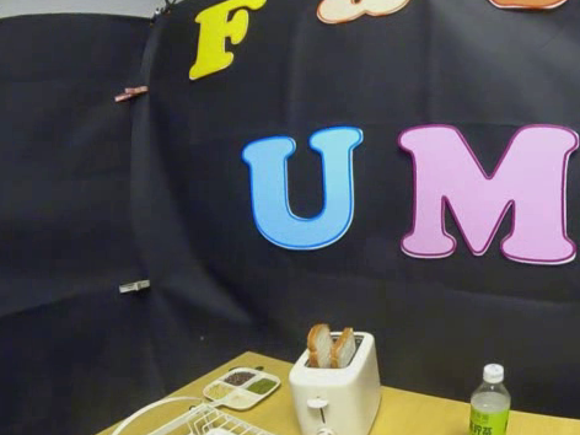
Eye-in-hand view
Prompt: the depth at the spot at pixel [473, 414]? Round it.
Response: Estimated at 47 cm.

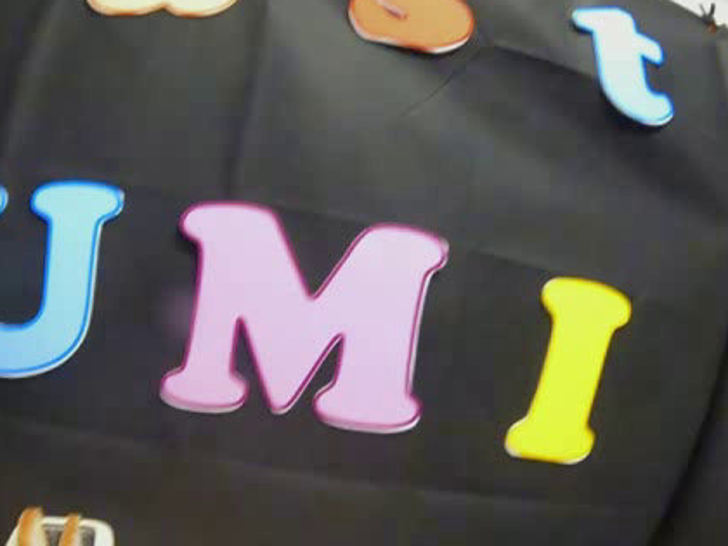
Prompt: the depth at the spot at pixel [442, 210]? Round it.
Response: Estimated at 79 cm.

